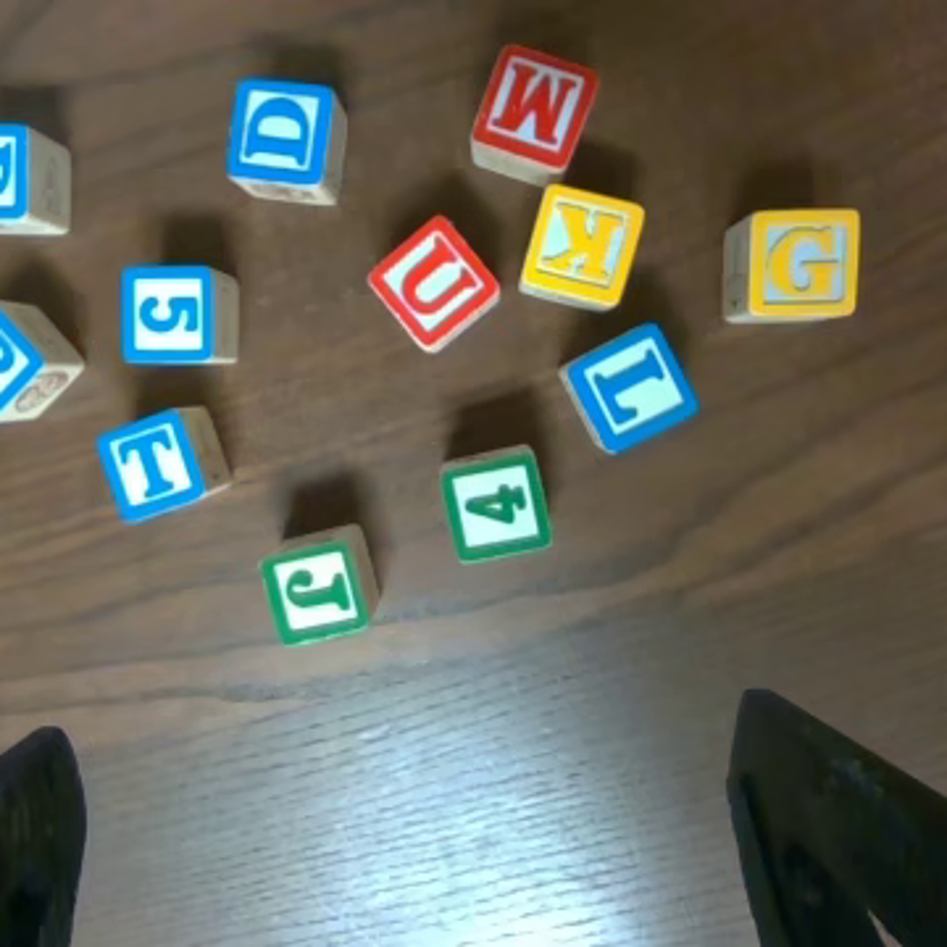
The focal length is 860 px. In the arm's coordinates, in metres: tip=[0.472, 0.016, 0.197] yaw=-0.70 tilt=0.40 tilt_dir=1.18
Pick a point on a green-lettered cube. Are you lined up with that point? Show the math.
Green-lettered cube: pixel (490, 482)
Going straight down, the gripper lands at: (452, 555)
Error right in the picture ≈ 0.011 m
Error up in the picture ≈ 0.022 m
Picture right, in the arm's axes = (cos(yaw), sin(yaw)) = (cos(-0.70), sin(-0.70)) = (0.765, -0.644)
Picture up, in the arm's axes = (-sin(yaw), cos(yaw)) = (0.644, 0.765)
Move = error right * picture right + error up * picture up = 0.011 * (0.765, -0.644) + 0.022 * (0.644, 0.765) = (0.023, 0.010) m
Goal = tip + move = (0.472, 0.016) + (0.023, 0.010) = (0.495, 0.026) m
Length of the move = sqrt(0.023^2 + 0.010^2) = 0.025 m
Lined up (within 0.02 m)? 0.025 >= 0.02, so no
